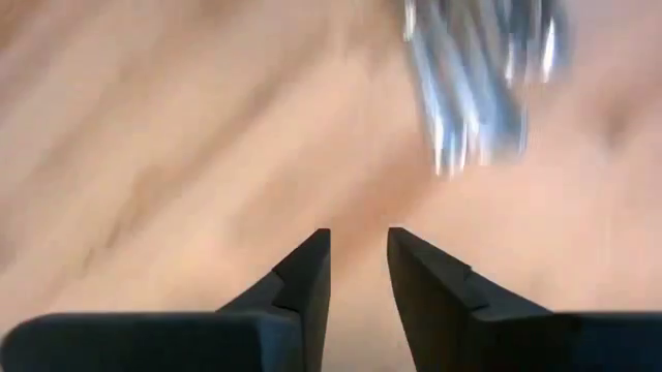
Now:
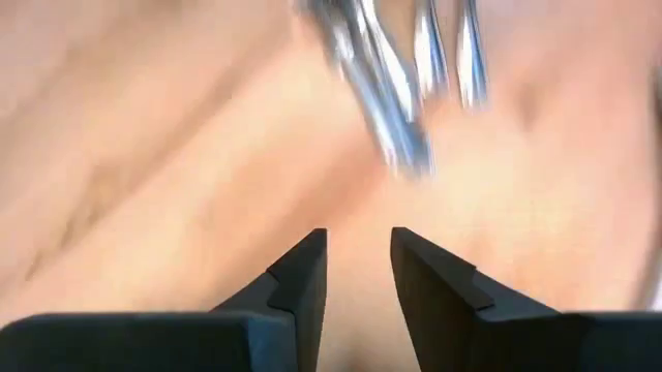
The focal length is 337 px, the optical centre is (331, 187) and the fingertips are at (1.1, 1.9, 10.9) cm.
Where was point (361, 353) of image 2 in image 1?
out of view
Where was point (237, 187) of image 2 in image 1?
[272, 194]
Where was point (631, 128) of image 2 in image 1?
out of view
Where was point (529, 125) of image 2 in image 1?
[613, 142]
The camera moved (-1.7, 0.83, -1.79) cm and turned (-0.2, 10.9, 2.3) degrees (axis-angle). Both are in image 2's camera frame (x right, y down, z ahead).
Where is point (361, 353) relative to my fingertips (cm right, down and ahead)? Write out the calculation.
Same point in image 1: out of view, so can't triangulate
Estimated depth ≈ 20.3 cm
Right of the camera = (x - centre x) · depth / focal length = (361 - 331) · 20.3 / 337 = 1.8 cm
Down from the camera = (y - centre y) · depth / focal length = (353 - 187) · 20.3 / 337 = 10.0 cm
From the fingertips = (right, down, depth) - fingertips = (1.8, 10.0, 20.3) - (1.1, 1.9, 10.9) = (0.7, 8.1, 9.4) cm
Would the fingertips close on that exact spot? no
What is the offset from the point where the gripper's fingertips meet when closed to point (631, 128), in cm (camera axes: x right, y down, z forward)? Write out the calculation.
Same point in image 1: out of view, so can't triangulate
Estimated depth ≈ 22.9 cm
Right of the camera ≈ 20.7 cm
Down from the camera ≈ -4.0 cm
From the fingertips = (right, down, depth) - fingertips = (20.7, -4.0, 22.9) - (1.1, 1.9, 10.9) = (19.6, -5.9, 12.0) cm
Would the fingertips close on that exact spot? no
